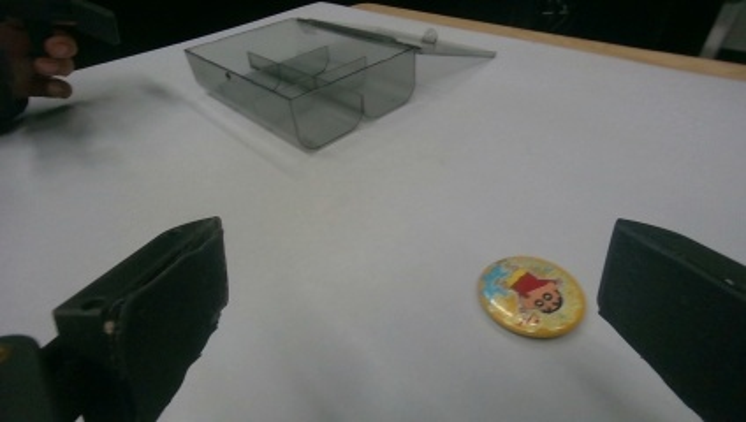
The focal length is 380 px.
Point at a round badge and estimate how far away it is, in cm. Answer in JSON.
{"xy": [532, 299], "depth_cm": 16.7}
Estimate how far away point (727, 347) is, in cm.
6.2
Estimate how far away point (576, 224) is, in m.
0.205
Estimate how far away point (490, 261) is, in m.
0.192
